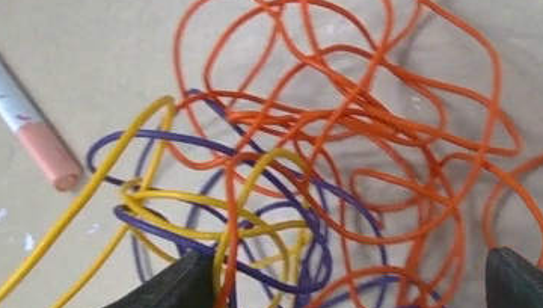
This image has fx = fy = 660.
[request] Tell me the distance from the viewpoint to the point at 496,33.
[A] 188mm
[B] 91mm
[reply] A
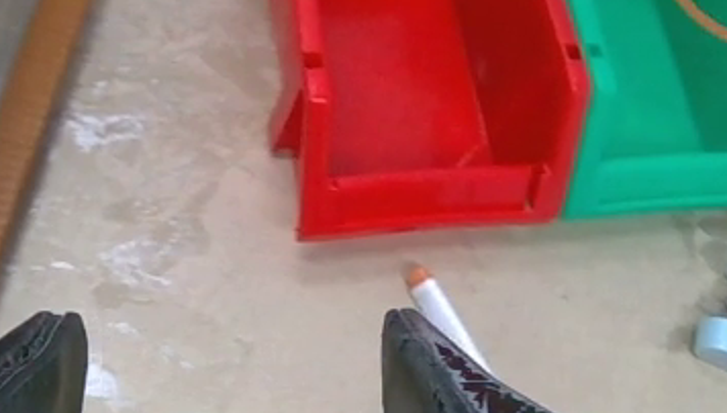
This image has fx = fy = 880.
[request] Tell me the distance from the viewpoint to the point at 389,270.
[A] 577mm
[B] 402mm
[C] 280mm
[D] 195mm
[reply] B
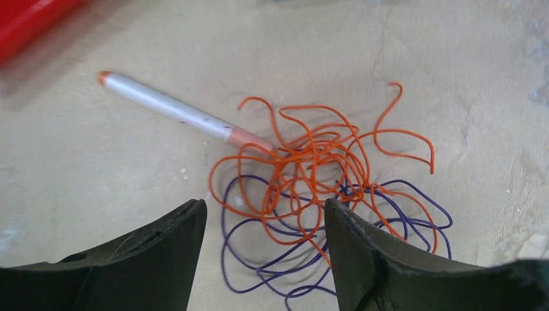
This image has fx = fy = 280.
[request] Tell me the distance from the viewpoint to the point at 88,175.
[A] 189mm
[B] 77mm
[C] 295mm
[D] 121mm
[reply] A
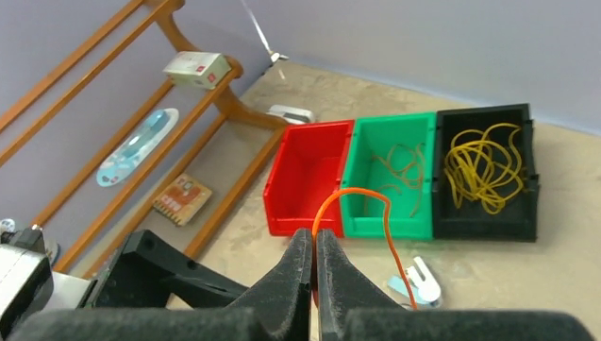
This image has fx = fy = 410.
[request] Tell me the distance from the viewpoint to the point at 191,144.
[A] 3132mm
[B] 1637mm
[C] 856mm
[reply] C
